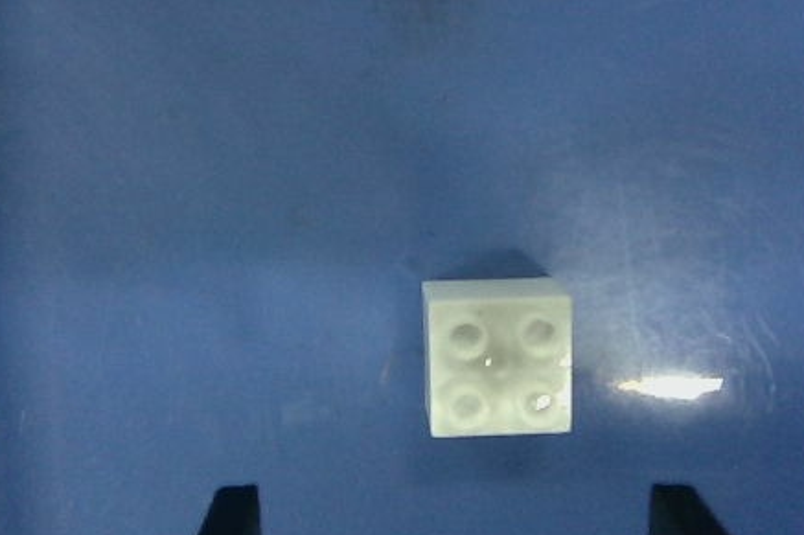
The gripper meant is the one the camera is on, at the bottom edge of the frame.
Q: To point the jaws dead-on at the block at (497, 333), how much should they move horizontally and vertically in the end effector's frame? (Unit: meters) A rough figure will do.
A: 0.01 m right, 0.03 m up
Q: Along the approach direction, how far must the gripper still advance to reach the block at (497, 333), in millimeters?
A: 31 mm
